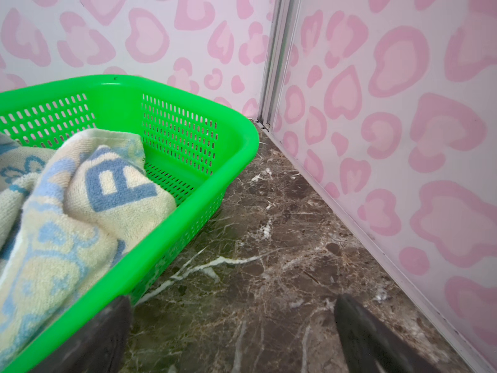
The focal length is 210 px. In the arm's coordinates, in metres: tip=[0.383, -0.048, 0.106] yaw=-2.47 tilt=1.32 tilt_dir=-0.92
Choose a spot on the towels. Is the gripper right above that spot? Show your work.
Towels: at (42, 226)
Going straight down, the gripper lands at: (222, 363)
Gap right in the picture ≈ -0.114 m
Gap up in the picture ≈ 0.046 m
Picture right, in the arm's axes = (cos(yaw), sin(yaw)) = (cos(-2.47), sin(-2.47)) = (-0.783, -0.622)
Picture up, in the arm's axes = (-sin(yaw), cos(yaw)) = (0.622, -0.783)
Move = gap right × picture right + gap up × picture up = -0.114 × (-0.783, -0.622) + 0.046 × (0.622, -0.783) = (0.118, 0.035) m
Target = tip + move = (0.383, -0.048) + (0.118, 0.035) = (0.501, -0.013) m
Distance to move = √(0.118² + 0.035²) = 0.123 m
Lined up (within 0.02 m)? 0.123 ≥ 0.02, so no
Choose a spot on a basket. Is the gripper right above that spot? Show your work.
Basket: at (119, 103)
Going straight down, the gripper lands at: (222, 363)
Gap right in the picture ≈ -0.154 m
Gap up in the picture ≈ 0.260 m
Picture right, in the arm's axes = (cos(yaw), sin(yaw)) = (cos(-2.47), sin(-2.47)) = (-0.783, -0.622)
Picture up, in the arm's axes = (-sin(yaw), cos(yaw)) = (0.622, -0.783)
Move = gap right × picture right + gap up × picture up = -0.154 × (-0.783, -0.622) + 0.260 × (0.622, -0.783) = (0.282, -0.108) m
Target = tip + move = (0.383, -0.048) + (0.282, -0.108) = (0.665, -0.156) m
Distance to move = √(0.282² + (-0.108)²) = 0.302 m
Lined up (within 0.02 m)? 0.302 ≥ 0.02, so no
